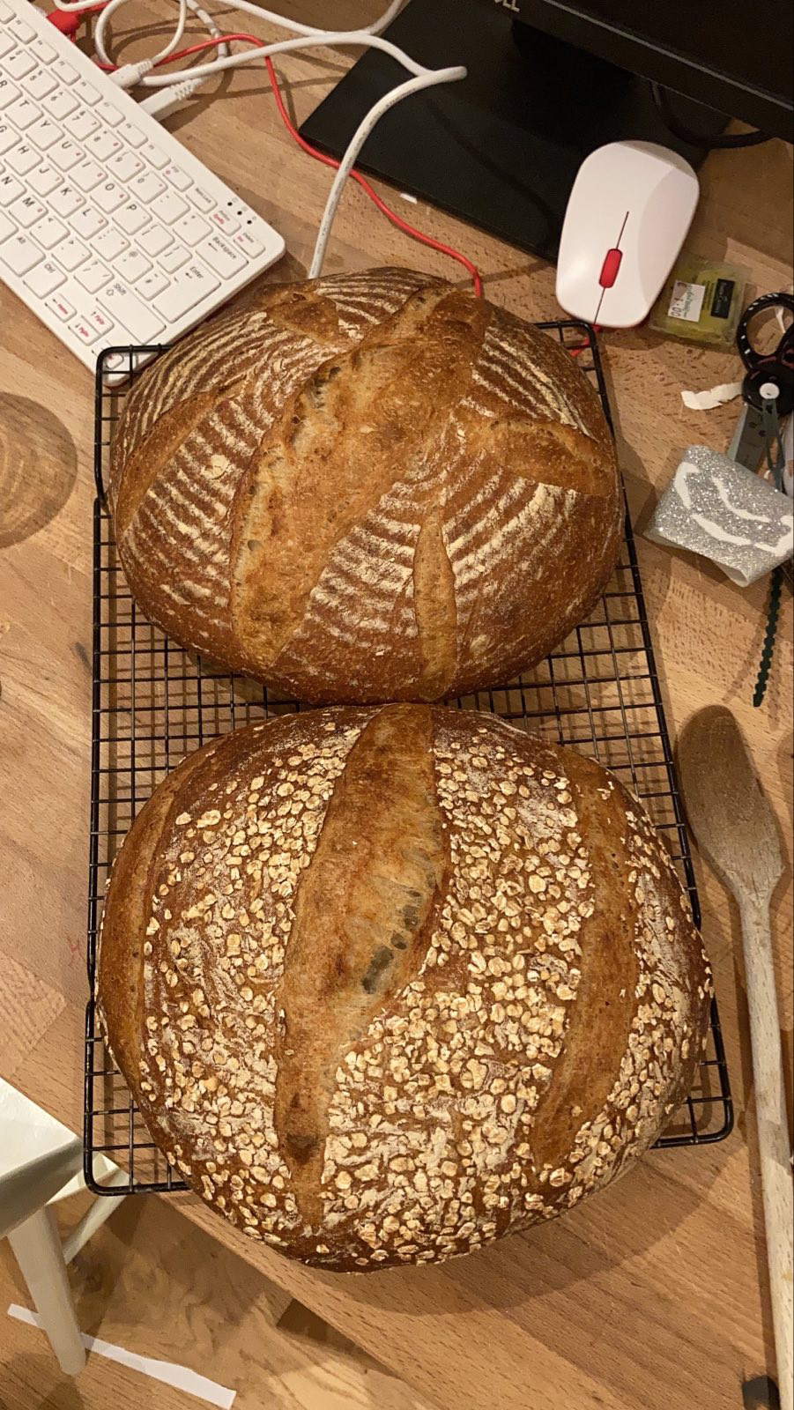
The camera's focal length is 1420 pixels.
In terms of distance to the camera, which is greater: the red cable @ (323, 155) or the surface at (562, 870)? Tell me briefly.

The red cable @ (323, 155), by depth.

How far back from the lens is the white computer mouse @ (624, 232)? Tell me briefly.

The camera is 73.6 cm from the white computer mouse @ (624, 232).

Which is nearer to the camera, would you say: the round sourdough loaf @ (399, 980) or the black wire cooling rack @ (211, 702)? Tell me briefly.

I'd say the round sourdough loaf.

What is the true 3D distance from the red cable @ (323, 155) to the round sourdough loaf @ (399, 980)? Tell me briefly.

That's roughly 46.2 cm.

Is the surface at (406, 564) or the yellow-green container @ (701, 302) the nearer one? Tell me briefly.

Pretty sure it's the surface at (406, 564).

